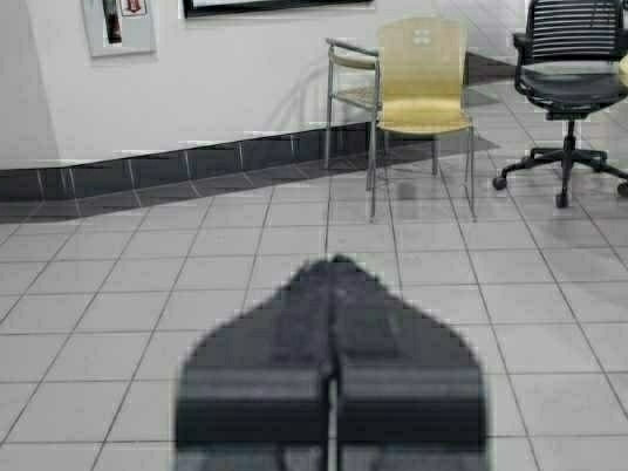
Is the point at [2, 452] less than 12 feet out from the lens? Yes.
Depth reading at the point at [163, 45]? I'd estimate 11.0 feet.
How far from the camera would you say the point at [261, 16] is? Looks like 11.2 feet.
Camera-to-point at [267, 178] range? Roughly 11.7 feet from the viewpoint.
Tell me how far into the scene the point at [476, 275] sits, measured from the camera. Roughly 8.5 feet.
So how far away from us is the point at [42, 116] in this picture? Close to 10.9 feet.
